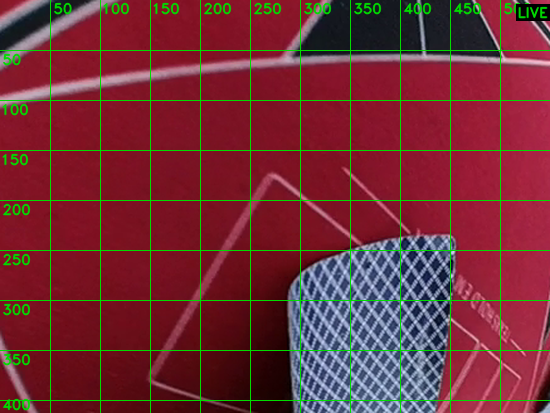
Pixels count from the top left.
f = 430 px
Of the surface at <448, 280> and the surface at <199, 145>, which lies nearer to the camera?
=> the surface at <199, 145>
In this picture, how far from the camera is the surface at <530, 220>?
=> 145 mm
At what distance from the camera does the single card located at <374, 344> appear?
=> 100 mm
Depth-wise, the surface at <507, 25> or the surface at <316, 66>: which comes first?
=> the surface at <316, 66>
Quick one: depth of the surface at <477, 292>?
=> 129 mm
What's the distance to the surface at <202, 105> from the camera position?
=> 68 mm
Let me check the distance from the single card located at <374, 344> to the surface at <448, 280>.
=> 29 mm
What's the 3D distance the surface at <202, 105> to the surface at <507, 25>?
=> 106 mm
